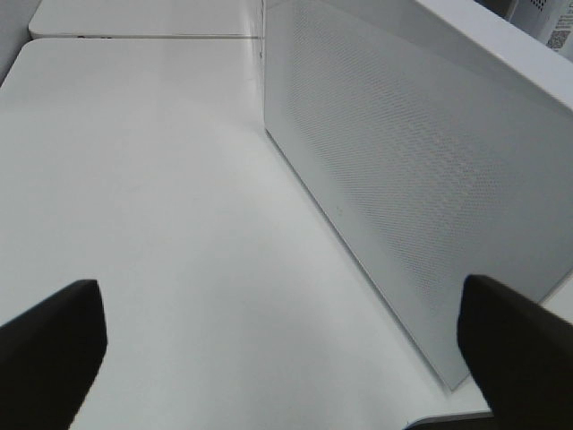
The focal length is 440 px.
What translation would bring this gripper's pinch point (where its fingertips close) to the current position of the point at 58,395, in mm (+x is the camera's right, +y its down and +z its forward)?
(-49, 12, -23)

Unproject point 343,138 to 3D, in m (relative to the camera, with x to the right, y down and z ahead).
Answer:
(0.053, -0.052, 0.399)

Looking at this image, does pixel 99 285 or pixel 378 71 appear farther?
pixel 99 285

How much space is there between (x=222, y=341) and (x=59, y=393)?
0.999 ft

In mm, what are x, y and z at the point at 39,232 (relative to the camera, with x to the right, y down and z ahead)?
(-256, 38, 465)

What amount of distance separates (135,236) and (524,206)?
365mm

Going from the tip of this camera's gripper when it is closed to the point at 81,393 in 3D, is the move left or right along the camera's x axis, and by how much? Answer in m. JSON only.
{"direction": "left", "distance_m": 0.049}

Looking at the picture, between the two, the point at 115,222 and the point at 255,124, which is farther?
the point at 255,124

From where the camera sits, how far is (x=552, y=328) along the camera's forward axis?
90mm

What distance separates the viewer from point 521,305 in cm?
10.0

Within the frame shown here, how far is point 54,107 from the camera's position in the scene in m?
0.609

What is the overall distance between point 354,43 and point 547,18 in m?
0.274

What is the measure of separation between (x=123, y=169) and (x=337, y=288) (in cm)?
29.2

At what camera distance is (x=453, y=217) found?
29.6cm

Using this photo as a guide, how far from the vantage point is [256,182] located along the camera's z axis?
1.718 feet

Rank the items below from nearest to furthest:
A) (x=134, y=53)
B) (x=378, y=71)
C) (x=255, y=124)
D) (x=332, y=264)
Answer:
(x=378, y=71) < (x=332, y=264) < (x=255, y=124) < (x=134, y=53)

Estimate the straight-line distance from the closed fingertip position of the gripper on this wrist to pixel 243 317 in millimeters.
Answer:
299

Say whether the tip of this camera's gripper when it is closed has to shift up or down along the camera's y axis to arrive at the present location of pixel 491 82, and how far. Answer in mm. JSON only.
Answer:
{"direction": "up", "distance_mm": 91}

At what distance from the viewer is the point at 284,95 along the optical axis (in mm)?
494

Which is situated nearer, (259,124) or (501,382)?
(501,382)

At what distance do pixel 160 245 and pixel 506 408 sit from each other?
39.8 cm

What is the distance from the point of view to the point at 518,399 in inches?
3.81

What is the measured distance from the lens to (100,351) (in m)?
0.118

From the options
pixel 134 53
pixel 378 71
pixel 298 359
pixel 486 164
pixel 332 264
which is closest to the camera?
pixel 486 164

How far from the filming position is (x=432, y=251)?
328 millimetres

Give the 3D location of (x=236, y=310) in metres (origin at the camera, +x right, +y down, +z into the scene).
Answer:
(-0.045, 0.107, 0.411)

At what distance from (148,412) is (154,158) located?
0.297 metres
